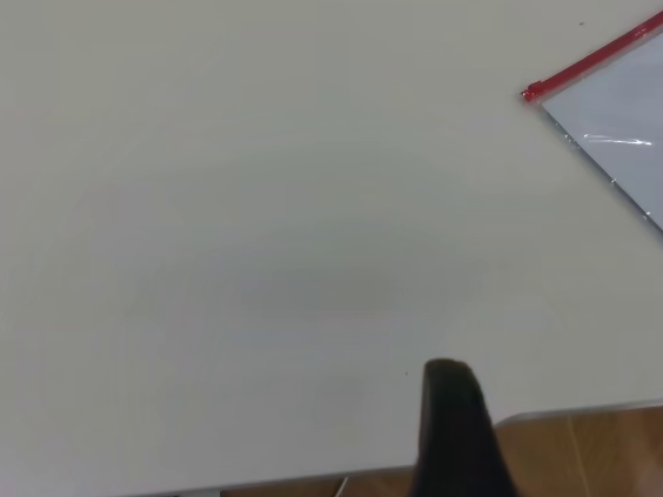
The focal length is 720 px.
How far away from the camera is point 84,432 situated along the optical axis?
45.3 cm

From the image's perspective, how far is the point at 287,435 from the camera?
1.484ft

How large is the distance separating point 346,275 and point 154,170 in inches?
6.55

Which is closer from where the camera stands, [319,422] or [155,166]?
[319,422]

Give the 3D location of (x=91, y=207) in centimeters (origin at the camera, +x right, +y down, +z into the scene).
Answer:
(-17.5, -3.0, 52.4)

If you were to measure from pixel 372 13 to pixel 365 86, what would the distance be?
7.6cm

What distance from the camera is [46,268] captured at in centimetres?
50.3

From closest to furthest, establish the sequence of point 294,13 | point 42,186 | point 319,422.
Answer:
1. point 319,422
2. point 42,186
3. point 294,13

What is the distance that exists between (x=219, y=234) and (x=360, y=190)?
108mm

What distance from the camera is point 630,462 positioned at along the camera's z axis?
4.099 ft

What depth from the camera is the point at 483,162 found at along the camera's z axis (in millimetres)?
540

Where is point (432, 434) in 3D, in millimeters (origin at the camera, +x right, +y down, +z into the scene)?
(14, 27, 105)

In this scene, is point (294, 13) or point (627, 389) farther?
point (294, 13)

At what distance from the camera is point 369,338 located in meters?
0.480

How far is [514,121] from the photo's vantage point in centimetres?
55.6

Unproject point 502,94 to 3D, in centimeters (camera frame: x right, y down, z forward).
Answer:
(13.4, -12.1, 56.7)

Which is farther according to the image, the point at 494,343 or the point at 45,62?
the point at 45,62

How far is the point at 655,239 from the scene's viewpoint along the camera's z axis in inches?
20.14

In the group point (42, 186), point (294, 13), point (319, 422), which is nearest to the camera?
point (319, 422)

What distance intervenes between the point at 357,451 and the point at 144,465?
13.2 cm

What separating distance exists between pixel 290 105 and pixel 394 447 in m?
0.488

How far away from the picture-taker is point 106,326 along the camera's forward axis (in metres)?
0.484

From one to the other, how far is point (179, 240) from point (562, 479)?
3.162 feet
